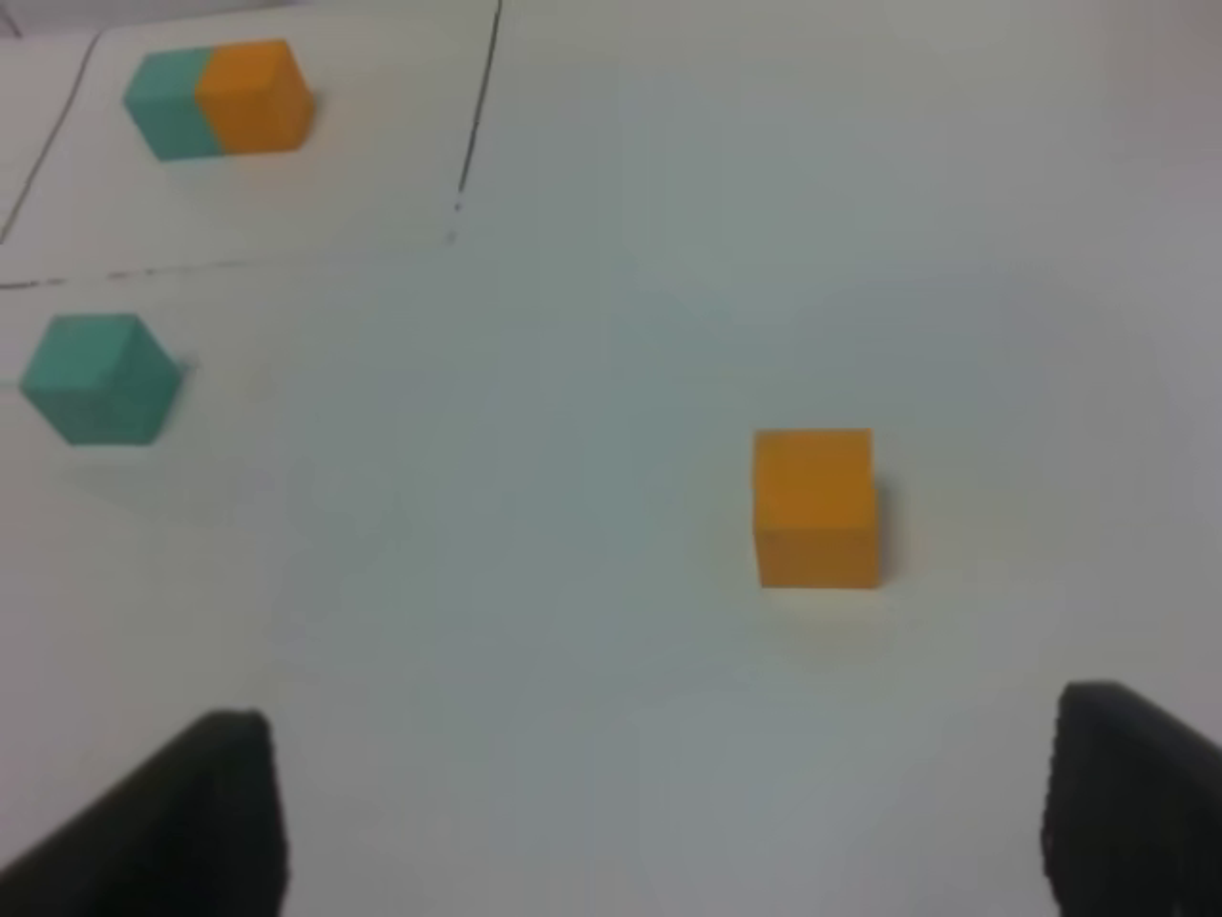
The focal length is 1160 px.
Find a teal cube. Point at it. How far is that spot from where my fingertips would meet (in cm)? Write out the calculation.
Where the fingertips would meet: at (639, 749), depth ≈ 12.0 cm
Teal cube: at (100, 379), depth ≈ 47.0 cm
Forward = object depth - fingertip depth = 47.0 - 12.0 = 35.0 cm
Right of the fingertips ≈ -20.9 cm
Down from the fingertips ≈ -6.2 cm
Total distance = sqrt(forward^2 + right^2 + down^2) = sqrt(35.0^2 + (-20.9)^2 + (-6.2)^2) = 41.2 cm
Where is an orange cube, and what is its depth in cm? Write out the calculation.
Pixel: (816, 505)
Edges: (815, 431), (818, 588)
Span in pixels = sqrt((818 - 815)^2 + (588 - 431)^2) = 157 px
Actual span ≈ 5.3 cm
Depth = focal length * actual span / span in pixels = 1160 * 5.3 / 157 = 39.2 cm
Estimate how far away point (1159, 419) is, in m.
0.420
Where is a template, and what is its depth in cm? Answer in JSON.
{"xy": [218, 100], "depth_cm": 58.7}
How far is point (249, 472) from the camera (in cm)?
47.2
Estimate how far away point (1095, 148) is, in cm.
51.6
